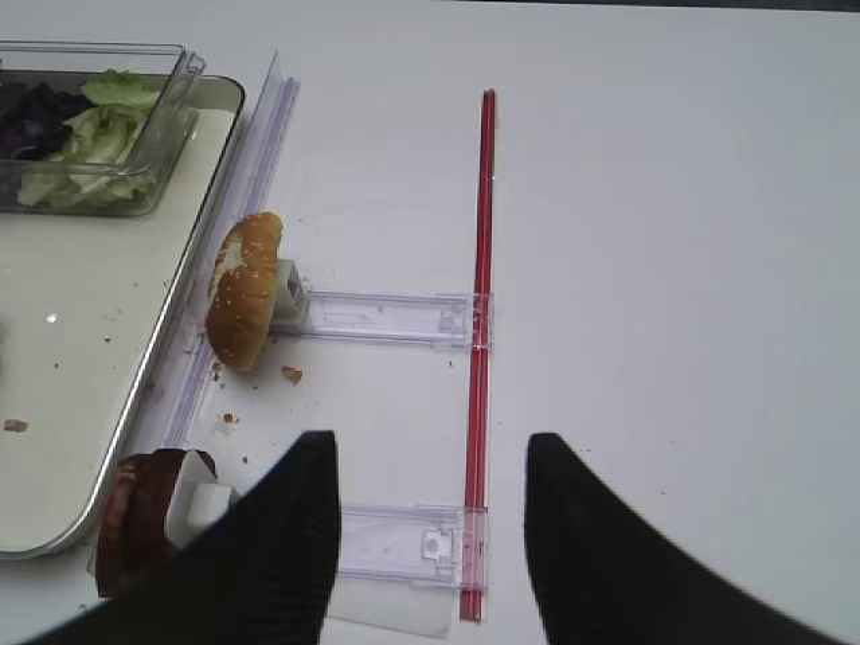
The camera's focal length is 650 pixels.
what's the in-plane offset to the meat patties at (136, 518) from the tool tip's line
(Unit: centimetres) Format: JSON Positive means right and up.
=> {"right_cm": -13, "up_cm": -11}
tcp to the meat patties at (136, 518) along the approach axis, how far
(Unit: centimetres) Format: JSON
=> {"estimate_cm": 13}
